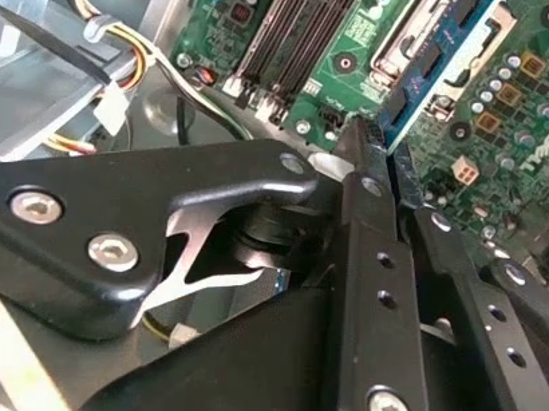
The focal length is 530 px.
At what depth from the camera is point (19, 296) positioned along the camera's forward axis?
76mm

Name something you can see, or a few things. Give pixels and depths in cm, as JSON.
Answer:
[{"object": "CPU socket", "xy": [423, 6], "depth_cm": 24.9}]

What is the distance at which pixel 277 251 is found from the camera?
11.5cm

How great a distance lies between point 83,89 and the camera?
0.22 meters

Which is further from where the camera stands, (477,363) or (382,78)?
(382,78)

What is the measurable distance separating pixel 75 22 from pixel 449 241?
0.756 feet

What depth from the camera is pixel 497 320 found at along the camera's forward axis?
0.295 ft

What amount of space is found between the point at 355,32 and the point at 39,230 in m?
0.22

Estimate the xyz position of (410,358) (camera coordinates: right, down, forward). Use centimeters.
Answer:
(2.0, 2.2, 7.5)

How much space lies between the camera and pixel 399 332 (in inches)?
3.13

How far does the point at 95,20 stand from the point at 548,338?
0.23 metres

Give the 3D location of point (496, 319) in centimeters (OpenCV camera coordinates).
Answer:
(4.1, 2.1, 9.4)

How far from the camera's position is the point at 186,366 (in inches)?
2.79

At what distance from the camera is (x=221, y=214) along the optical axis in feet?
0.38

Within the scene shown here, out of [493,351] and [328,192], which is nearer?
[493,351]

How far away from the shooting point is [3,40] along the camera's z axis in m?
0.30

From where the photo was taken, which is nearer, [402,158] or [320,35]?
[402,158]

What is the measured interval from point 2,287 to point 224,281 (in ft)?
0.14
